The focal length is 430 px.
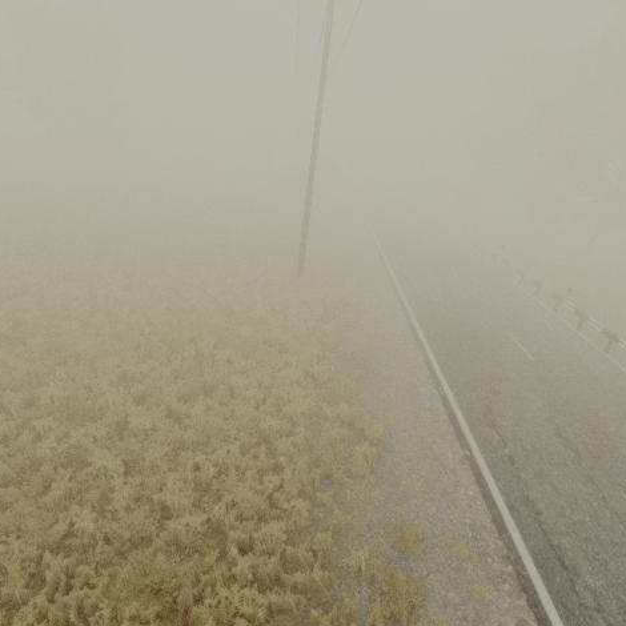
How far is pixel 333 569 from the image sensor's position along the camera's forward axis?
285 inches

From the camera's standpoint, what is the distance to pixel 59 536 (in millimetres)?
6947

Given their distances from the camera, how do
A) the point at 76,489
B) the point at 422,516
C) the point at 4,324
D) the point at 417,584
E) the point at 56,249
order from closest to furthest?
the point at 417,584, the point at 76,489, the point at 422,516, the point at 4,324, the point at 56,249

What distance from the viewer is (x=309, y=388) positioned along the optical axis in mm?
12073

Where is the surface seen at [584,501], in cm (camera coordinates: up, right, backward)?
(-385, 558, -906)

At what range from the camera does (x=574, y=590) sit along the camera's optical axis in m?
7.28

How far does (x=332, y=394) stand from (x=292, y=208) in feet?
88.6

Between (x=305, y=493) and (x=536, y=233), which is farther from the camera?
(x=536, y=233)

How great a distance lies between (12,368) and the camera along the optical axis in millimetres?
10808

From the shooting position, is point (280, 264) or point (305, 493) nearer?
point (305, 493)

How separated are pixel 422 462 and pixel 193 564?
530 centimetres

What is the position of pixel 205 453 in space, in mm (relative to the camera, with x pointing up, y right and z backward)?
(-2924, -2253, -9137)

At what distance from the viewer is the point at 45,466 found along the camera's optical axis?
820cm

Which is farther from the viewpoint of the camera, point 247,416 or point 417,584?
point 247,416

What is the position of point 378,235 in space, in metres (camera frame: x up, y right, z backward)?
(5.72, 4.78, -30.63)

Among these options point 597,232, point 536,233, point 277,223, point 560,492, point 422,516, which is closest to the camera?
point 422,516

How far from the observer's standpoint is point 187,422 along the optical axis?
983 cm

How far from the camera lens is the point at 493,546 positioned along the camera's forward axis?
803 centimetres

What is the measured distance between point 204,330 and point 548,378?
11.0 metres

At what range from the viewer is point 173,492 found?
8025mm
